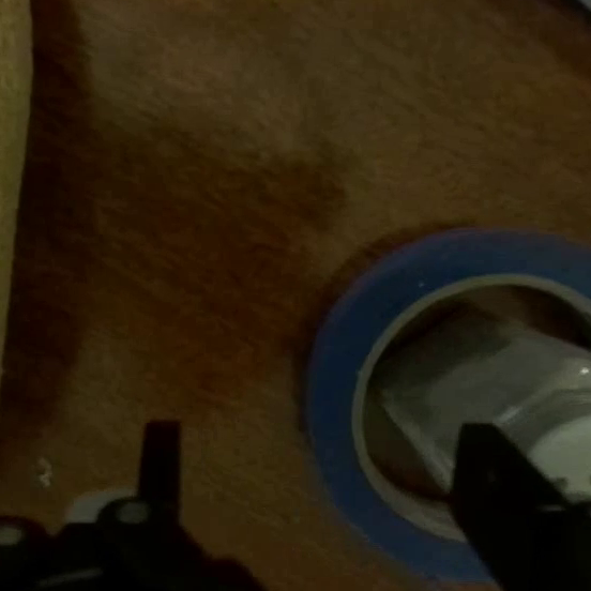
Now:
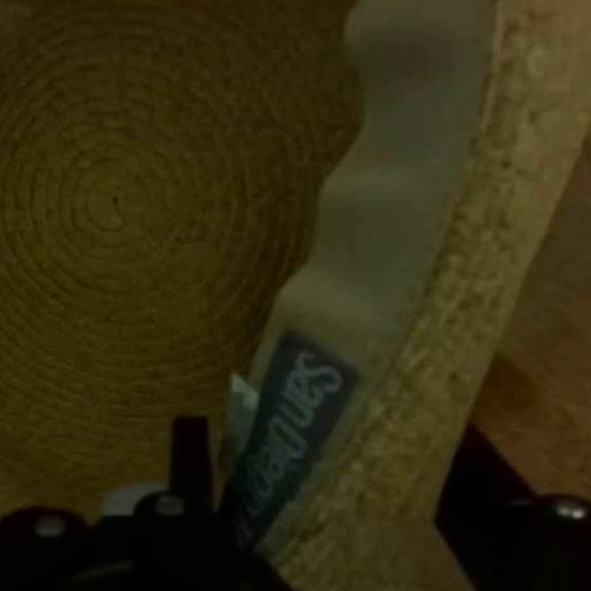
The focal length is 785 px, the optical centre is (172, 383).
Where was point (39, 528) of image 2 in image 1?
on the gripper
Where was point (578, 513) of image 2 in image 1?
on the gripper
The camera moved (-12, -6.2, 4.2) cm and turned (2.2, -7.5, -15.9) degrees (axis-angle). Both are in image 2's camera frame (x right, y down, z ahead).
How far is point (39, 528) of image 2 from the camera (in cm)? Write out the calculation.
In image 1: it moves with the camera, so can't triangulate
Depth ≈ 11.6 cm
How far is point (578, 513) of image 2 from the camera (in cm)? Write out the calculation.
In image 1: it moves with the camera, so can't triangulate
Depth ≈ 12.3 cm
